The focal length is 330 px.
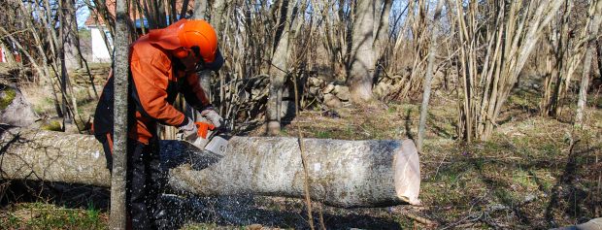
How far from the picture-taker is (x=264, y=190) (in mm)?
2496

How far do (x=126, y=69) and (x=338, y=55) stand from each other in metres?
9.27

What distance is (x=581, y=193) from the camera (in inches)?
141

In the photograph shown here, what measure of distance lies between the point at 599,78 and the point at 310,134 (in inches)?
337

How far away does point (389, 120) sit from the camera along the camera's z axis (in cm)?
728

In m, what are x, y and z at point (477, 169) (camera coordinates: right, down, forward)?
(2.30, 0.71, 4.33)

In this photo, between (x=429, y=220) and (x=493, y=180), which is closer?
(x=429, y=220)

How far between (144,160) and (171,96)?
1.81 feet

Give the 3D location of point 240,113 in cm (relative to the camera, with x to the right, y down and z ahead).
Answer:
(-134, -4, 731)

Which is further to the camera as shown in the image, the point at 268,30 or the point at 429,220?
the point at 268,30

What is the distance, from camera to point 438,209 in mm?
3422

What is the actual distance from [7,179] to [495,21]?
6381mm

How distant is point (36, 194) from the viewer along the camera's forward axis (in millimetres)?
3348

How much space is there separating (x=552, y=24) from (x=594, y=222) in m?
6.20

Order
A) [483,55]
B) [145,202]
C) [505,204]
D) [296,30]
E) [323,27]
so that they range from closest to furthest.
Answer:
[145,202] < [505,204] < [296,30] < [483,55] < [323,27]

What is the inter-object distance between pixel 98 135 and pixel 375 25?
8928 mm

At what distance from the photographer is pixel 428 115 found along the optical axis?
7.58 meters

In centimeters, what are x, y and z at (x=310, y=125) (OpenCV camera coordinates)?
(19, 22, 684)

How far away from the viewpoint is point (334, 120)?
7359 mm

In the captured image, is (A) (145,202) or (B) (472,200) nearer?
(A) (145,202)

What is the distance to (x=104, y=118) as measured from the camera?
247 centimetres

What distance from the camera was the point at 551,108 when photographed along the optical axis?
7016 mm

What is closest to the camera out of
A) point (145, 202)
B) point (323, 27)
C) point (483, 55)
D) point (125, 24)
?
point (125, 24)
